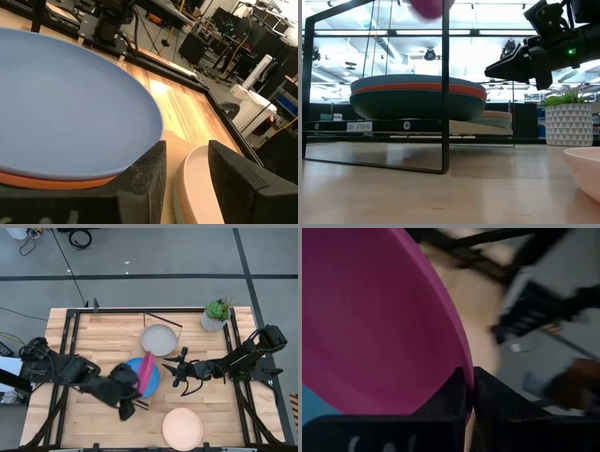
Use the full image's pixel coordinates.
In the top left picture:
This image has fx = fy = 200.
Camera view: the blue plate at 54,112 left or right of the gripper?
Left for the blue plate at 54,112.

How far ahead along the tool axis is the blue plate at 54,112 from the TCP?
Close to 107 millimeters.

